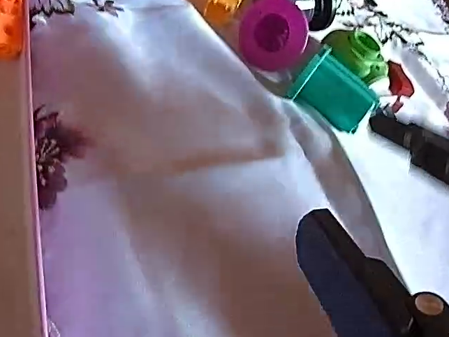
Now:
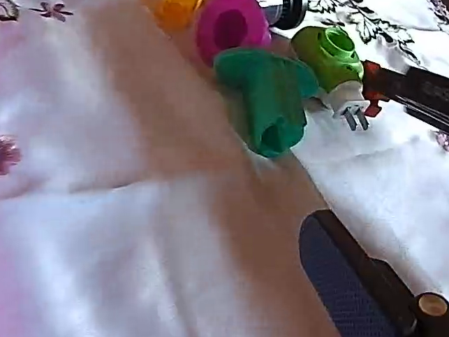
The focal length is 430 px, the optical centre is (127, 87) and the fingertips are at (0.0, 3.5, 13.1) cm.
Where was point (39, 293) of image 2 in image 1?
[122, 270]
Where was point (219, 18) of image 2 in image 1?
[263, 19]
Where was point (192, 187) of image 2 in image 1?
[253, 172]
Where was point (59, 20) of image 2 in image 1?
[112, 15]
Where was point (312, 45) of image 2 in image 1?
[344, 46]
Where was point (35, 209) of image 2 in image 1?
[114, 192]
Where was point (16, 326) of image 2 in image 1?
[101, 303]
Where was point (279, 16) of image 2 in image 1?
[311, 19]
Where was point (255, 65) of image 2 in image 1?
[300, 63]
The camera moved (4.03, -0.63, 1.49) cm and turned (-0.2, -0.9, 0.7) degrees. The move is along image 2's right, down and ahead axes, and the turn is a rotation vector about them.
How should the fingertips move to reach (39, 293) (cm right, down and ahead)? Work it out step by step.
In image 1: (122, 270)
Lens distortion: too large to triangulate
Depth ≈ 16.7 cm
Right of the camera ≈ -3.8 cm
Down from the camera ≈ 8.8 cm
Offset = (right, down, depth) - fingertips = (-3.8, 8.8, 16.7) - (0.0, 3.5, 13.1) = (-3.8, 5.3, 3.6) cm
Would closing now pinch that exact spot? no
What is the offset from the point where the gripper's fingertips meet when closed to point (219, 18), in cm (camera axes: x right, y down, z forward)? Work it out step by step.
In image 1: (263, 19)
Lens distortion: small
Without the rotation = (263, 19) rotated by (0.2, 0.9, -0.7) degrees = (270, 15)
Shift in x = 270 - 219 = 51 px
Pixels from centre = 270 - 127 = 143 px
Depth = (focal length · move right - pixels from centre · move ahead) / shift = (430 · 4.03 - 143 · 1.49) / 51 = (1732.9 - 213.07) / 51 = 1519.83 / 51 = 29.8 cm
Right of the camera ≈ 6.6 cm
Down from the camera ≈ -4.9 cm
Offset = (right, down, depth) - fingertips = (6.6, -4.9, 29.8) - (0.0, 3.5, 13.1) = (6.6, -8.4, 16.7) cm
Would closing now pinch that exact spot? no
